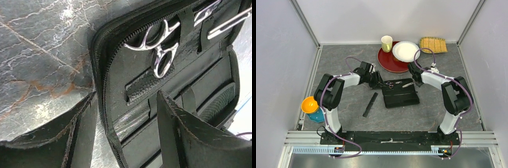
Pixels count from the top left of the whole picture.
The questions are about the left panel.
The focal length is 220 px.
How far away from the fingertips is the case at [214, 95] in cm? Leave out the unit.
18.6
